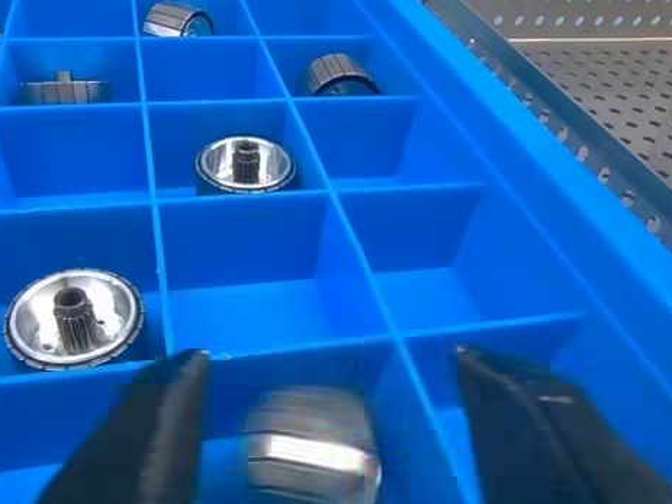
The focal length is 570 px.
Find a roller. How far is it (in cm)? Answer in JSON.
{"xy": [308, 469], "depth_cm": 11.6}
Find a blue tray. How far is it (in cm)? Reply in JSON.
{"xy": [417, 257], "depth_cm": 18.8}
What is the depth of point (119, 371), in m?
0.119
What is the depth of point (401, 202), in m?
0.173
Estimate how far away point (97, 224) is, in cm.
15.4
